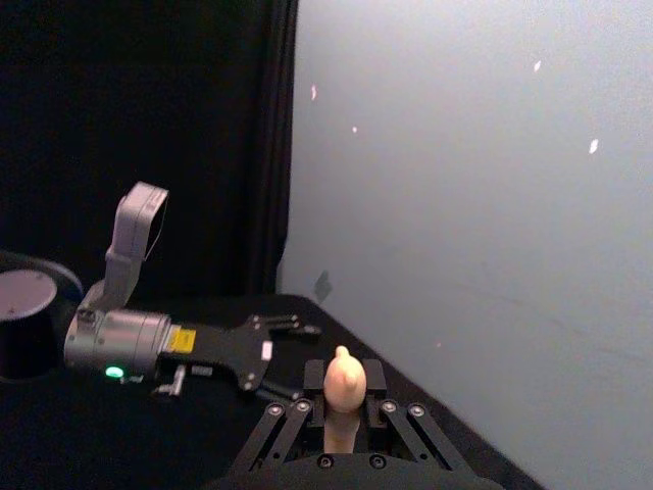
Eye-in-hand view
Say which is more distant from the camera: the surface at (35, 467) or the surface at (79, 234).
the surface at (79, 234)
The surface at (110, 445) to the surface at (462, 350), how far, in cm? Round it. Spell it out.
forty-three centimetres
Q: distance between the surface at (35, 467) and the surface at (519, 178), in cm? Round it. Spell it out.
fifty-eight centimetres
